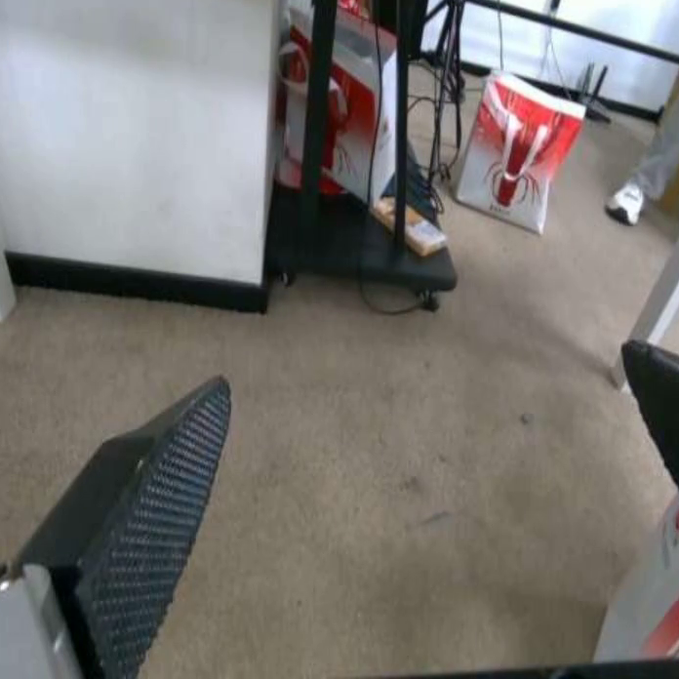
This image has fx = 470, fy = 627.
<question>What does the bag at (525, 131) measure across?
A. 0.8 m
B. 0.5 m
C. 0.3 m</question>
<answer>C.</answer>
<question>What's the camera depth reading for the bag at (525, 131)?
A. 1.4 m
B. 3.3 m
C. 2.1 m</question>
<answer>A.</answer>
